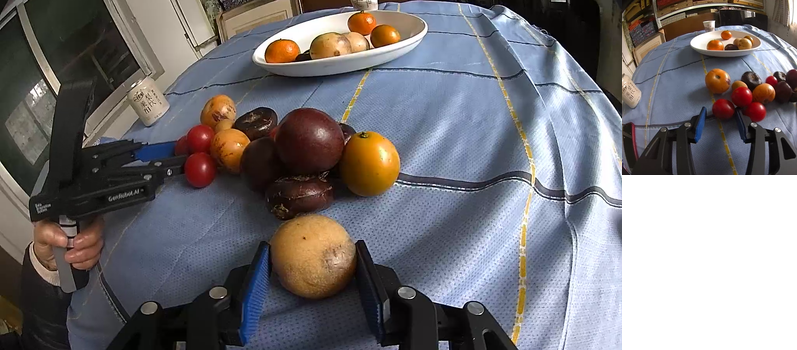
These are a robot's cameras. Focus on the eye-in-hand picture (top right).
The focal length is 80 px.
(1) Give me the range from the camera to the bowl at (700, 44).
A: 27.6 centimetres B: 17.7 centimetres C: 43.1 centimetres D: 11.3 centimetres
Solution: A: 27.6 centimetres
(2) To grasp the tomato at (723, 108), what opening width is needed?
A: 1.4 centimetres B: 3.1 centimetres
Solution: B: 3.1 centimetres
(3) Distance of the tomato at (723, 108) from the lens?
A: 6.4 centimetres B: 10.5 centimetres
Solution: B: 10.5 centimetres
